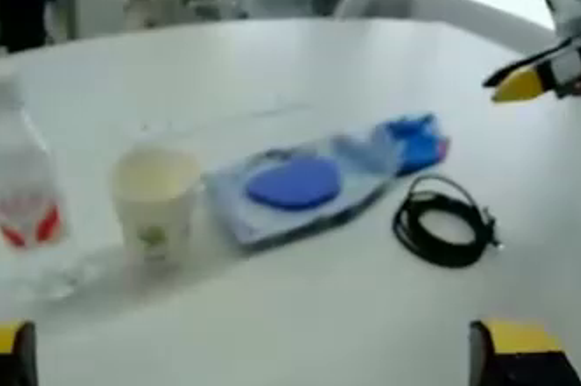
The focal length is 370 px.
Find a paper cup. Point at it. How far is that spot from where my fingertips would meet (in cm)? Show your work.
Where the fingertips would meet: at (242, 311), depth: about 12.4 cm
Paper cup: at (155, 181), depth: about 26.3 cm
Ahead = object depth - fingertip depth = 26.3 - 12.4 = 13.9 cm
Right of the fingertips: about -6.5 cm
Down from the fingertips: about -4.0 cm
Straight-line distance = sqrt(ahead^2 + right^2 + down^2) = sqrt(13.9^2 + (-6.5)^2 + (-4.0)^2) = 15.9 cm
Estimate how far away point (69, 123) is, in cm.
48.8
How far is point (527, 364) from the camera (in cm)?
6.5
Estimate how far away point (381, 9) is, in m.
2.44
